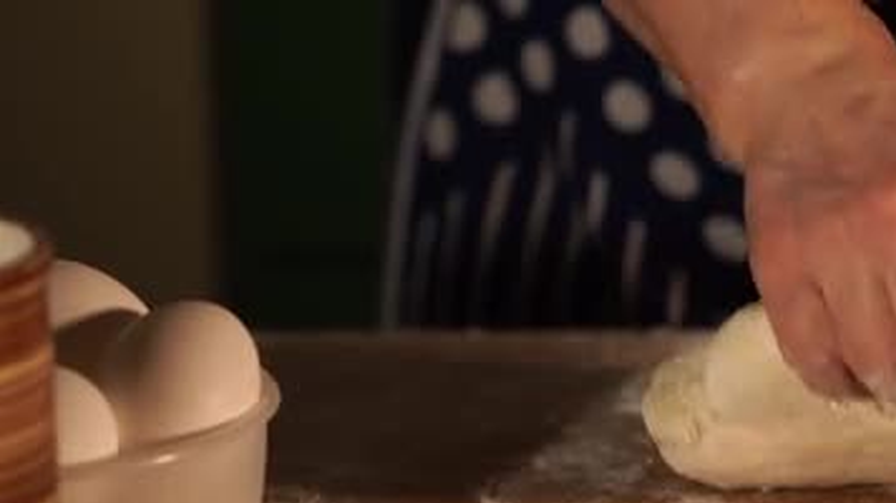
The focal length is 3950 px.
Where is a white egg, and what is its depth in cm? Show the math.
Pixel: (179, 373)
Opposite edges: (109, 398), (255, 345)
Apparent size = sqrt((255 - 109)**2 + (398 - 345)**2) = 155 px
Physical size ~ 5.1 cm
Depth = focal length * physical size / apparent size = 3950 * 5.1 / 155 = 130.0 cm
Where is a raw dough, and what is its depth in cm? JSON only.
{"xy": [872, 441], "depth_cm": 149.7}
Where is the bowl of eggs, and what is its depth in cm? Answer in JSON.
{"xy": [154, 466], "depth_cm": 129.5}
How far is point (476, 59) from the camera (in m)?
1.830
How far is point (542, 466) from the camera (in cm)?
155.7
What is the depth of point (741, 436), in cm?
150.0
